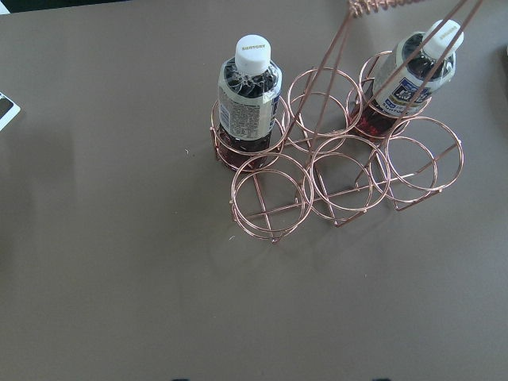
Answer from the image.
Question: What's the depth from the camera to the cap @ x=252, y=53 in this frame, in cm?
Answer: Around 31.0cm

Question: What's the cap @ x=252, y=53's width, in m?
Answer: Around 0.030m

